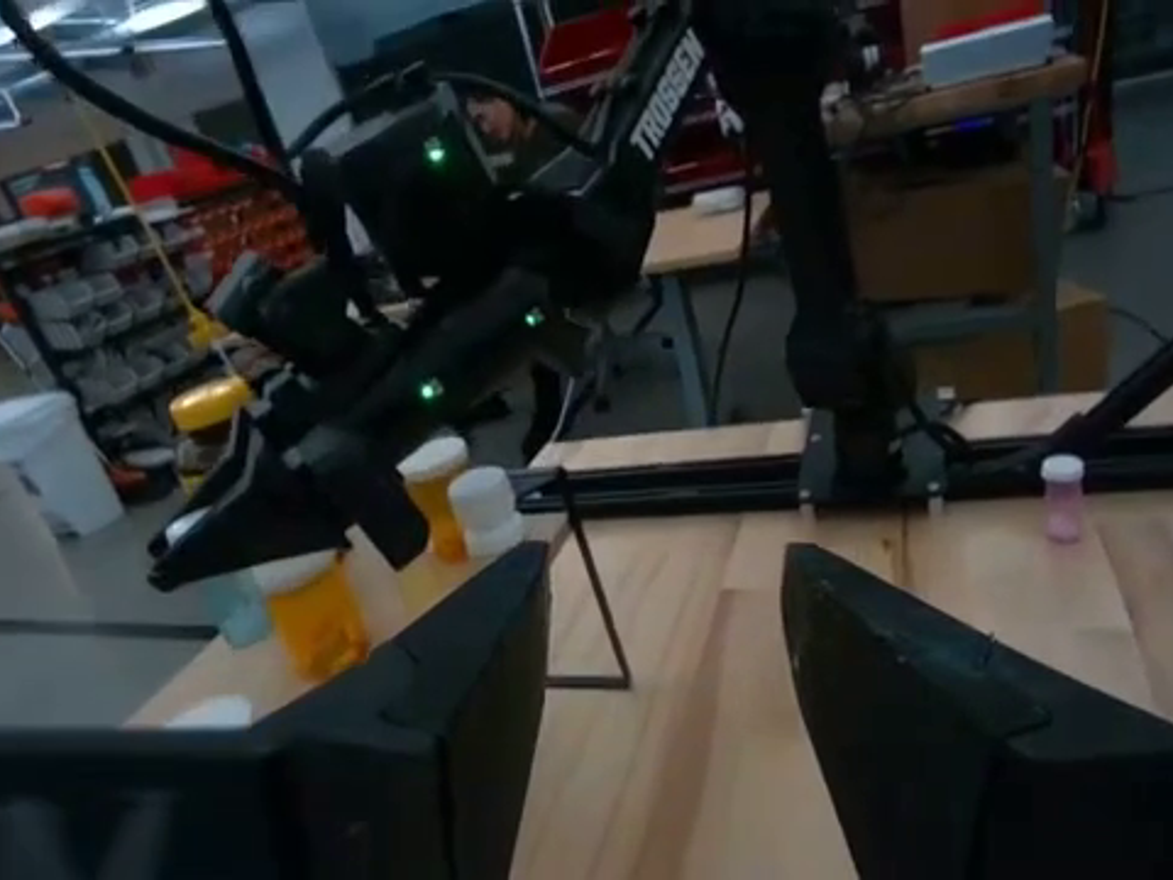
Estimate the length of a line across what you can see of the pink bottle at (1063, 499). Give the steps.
Actual size ≈ 6.7 cm
Edge pixels: (1063, 455), (1063, 541)
Size in pixels = 541 - 455 = 86 px
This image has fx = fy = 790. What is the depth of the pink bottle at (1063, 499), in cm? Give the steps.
Distance = focal length × actual size / size in pixels = 790 × 6.7 / 86 = 61.5 cm
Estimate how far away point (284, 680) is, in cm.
42.7
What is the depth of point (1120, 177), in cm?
450.8
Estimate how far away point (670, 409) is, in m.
3.12
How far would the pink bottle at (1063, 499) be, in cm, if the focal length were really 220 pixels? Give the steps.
Distance = focal length × actual size / size in pixels = 220 × 6.7 / 86 = 17.1 cm
